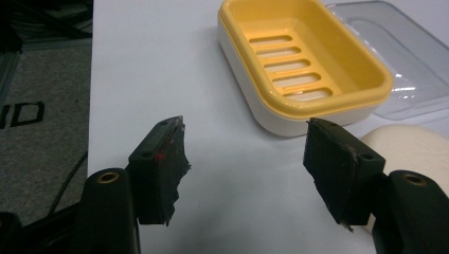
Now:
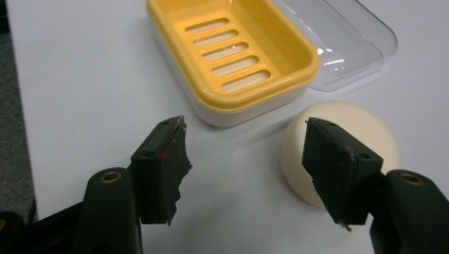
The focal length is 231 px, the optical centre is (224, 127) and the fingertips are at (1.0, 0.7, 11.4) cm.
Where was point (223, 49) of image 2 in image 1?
[285, 63]
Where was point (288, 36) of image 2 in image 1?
[357, 55]
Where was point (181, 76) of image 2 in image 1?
[245, 79]
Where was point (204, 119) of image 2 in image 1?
[263, 124]
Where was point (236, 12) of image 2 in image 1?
[299, 31]
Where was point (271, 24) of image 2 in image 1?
[338, 44]
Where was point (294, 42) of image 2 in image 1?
[364, 62]
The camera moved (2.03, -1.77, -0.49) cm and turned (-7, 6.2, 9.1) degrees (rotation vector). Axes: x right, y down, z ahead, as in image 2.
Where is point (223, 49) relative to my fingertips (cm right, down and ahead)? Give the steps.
Same point in image 1: (285, 63)
Lens distortion: small
With the camera's turn undone = (285, 63) rotated by (7, -6.2, -9.1) degrees = (248, 26)
Disparity in x = 248 - 223 = 25 px
Pixels from centre = 248 - 224 = 24 px
Depth = (focal length * move right - pixels from centre * move ahead) / disparity = (231 * 2.03 - 24 * (-0.49)) / 25 = (468.93 - (-11.76)) / 25 = 480.69 / 25 = 19.2 cm
Right of the camera = (x - centre x) * depth / focal length = (223 - 224) * 19.2 / 231 = -0.1 cm
Down from the camera = (y - centre y) * depth / focal length = (49 - 127) * 19.2 / 231 = -6.5 cm
Offset = (right, down, depth) - fingertips = (-0.1, -6.5, 19.2) - (1.0, 0.7, 11.4) = (-1.1, -7.2, 7.8) cm
Would closing now pinch that exact spot? no
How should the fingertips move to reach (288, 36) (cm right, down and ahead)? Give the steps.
Same point in image 1: (357, 55)
Lens distortion: small
With the camera's turn undone = (357, 55) rotated by (7, -6.2, -9.1) degrees = (316, 9)
Disparity in x = 316 - 288 = 28 px
Pixels from centre = 316 - 224 = 92 px
Depth = (focal length * move right - pixels from centre * move ahead) / disparity = (231 * 2.03 - 92 * (-0.49)) / 28 = (468.93 - (-45.08)) / 28 = 514.01 / 28 = 18.4 cm
Right of the camera = (x - centre x) * depth / focal length = (288 - 224) * 18.4 / 231 = 5.1 cm
Down from the camera = (y - centre y) * depth / focal length = (36 - 127) * 18.4 / 231 = -7.2 cm
Offset = (right, down, depth) - fingertips = (5.1, -7.2, 18.4) - (1.0, 0.7, 11.4) = (4.1, -7.9, 7.0) cm
Would closing now pinch that exact spot? no
